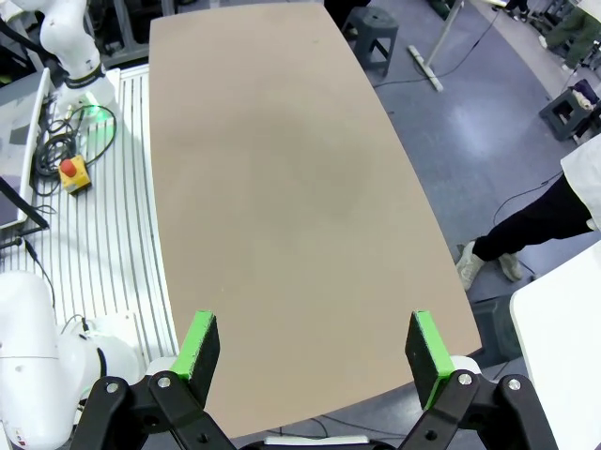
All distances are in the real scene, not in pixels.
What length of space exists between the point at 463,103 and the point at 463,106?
0.04 meters

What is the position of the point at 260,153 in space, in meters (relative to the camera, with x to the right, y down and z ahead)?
(-0.092, -0.179, 0.747)

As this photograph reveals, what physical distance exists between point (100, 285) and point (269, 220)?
0.45 meters

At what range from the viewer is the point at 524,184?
2028 mm

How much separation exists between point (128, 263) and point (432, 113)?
6.885 feet

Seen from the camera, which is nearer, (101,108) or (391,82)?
(101,108)

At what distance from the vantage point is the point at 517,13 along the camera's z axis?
3.09m

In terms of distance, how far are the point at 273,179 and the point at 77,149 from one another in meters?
0.63

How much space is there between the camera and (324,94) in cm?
84.4

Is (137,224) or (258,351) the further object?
(137,224)

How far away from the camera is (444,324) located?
2.175ft

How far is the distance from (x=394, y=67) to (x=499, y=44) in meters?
1.62

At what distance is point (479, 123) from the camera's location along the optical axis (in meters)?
2.18

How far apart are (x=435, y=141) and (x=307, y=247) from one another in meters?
1.71

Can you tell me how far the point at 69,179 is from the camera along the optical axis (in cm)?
73.6

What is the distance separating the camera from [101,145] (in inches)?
33.65

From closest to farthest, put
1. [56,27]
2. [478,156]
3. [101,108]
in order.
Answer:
[56,27] < [101,108] < [478,156]

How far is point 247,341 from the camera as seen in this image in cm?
59.5

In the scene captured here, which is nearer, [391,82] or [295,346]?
[295,346]

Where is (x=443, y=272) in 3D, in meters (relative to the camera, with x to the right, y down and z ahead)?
(0.313, 0.087, 0.707)

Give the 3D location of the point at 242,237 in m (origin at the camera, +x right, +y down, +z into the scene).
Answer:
(-0.117, 0.009, 0.668)

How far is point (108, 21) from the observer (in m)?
1.64

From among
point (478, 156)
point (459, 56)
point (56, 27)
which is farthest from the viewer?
point (459, 56)
